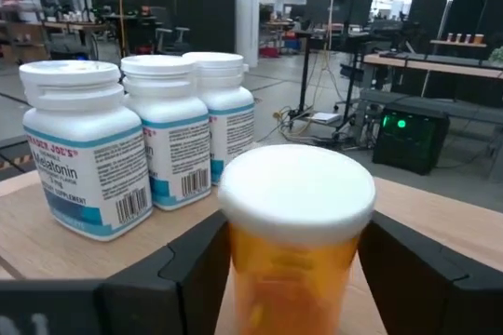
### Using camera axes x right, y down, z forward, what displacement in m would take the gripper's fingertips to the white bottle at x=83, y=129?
[-0.094, -0.037, 0.028]

